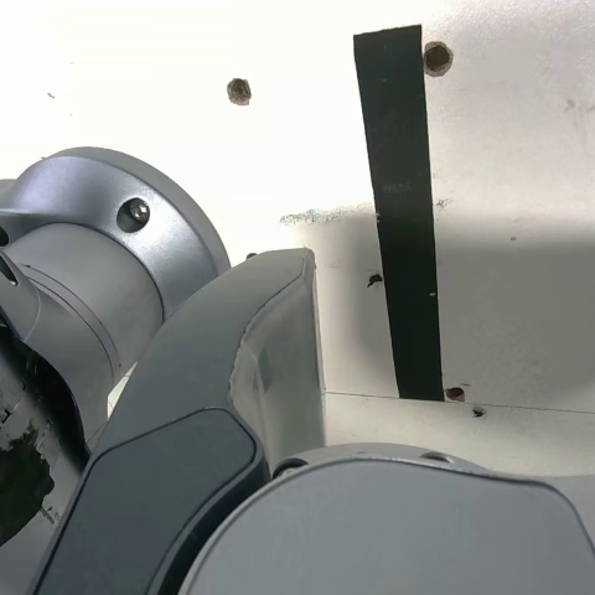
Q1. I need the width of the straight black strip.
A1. Roughly 0.8 in

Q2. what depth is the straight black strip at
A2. Roughly 6.7 in

